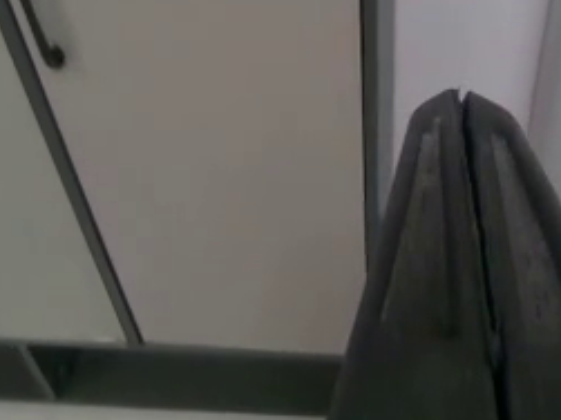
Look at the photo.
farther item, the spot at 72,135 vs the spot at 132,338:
The spot at 132,338.
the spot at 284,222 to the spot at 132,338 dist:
23.1 centimetres.
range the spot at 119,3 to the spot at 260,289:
28.4 centimetres.
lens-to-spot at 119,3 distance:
44.6 centimetres.
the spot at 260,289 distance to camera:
64.1 centimetres.
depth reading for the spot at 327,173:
52.7 centimetres.
